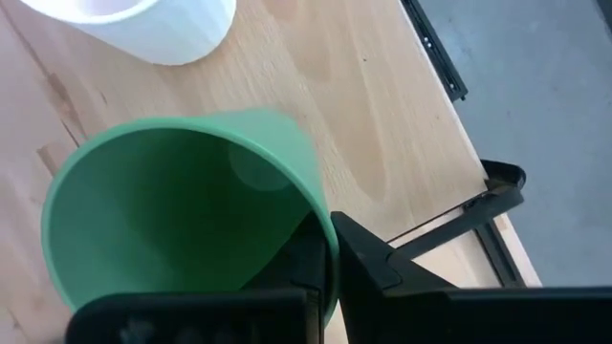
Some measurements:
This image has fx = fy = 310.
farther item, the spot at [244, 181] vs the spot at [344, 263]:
the spot at [244, 181]
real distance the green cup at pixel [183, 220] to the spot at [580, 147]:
152.4 cm
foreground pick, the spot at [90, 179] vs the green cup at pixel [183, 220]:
the spot at [90, 179]
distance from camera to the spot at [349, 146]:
19.9 cm
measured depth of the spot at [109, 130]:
7.5 cm
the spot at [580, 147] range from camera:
117.8 cm
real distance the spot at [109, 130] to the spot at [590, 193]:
161.4 cm
